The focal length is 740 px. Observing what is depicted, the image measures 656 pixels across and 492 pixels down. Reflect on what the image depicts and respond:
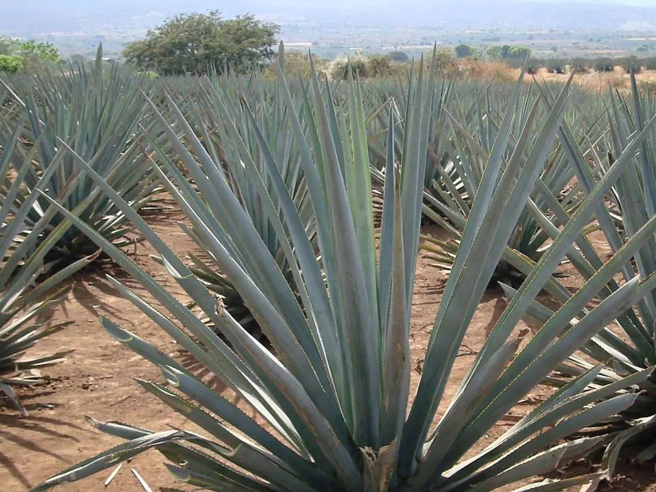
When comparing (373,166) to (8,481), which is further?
(373,166)

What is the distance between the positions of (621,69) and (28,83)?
48.7 meters

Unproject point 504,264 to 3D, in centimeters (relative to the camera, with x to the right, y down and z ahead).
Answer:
(116, 12, 488)

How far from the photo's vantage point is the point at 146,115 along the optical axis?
7.58 metres

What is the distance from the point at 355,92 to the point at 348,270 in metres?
0.53

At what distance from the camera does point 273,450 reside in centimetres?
184

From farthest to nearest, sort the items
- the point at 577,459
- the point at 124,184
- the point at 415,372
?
the point at 124,184, the point at 415,372, the point at 577,459

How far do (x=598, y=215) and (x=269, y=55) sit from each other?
3570 centimetres

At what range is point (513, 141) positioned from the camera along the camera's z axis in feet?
16.2

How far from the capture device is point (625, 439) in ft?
7.74

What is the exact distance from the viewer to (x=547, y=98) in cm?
341

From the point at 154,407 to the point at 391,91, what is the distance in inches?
265

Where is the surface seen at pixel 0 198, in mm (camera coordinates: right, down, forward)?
(-2717, -393, 6282)

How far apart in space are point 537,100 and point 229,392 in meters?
1.96

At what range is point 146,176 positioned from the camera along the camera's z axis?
5981 millimetres

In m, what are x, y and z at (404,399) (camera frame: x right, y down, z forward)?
(0.18, 0.35, 1.72)

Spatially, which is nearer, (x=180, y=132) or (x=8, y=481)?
(x=8, y=481)

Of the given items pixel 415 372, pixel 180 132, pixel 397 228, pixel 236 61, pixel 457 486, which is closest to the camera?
pixel 397 228

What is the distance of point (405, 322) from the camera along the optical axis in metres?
1.59

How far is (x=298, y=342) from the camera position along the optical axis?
179cm

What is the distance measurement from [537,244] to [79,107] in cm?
362

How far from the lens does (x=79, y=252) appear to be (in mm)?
5194

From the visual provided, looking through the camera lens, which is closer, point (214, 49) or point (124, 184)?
point (124, 184)
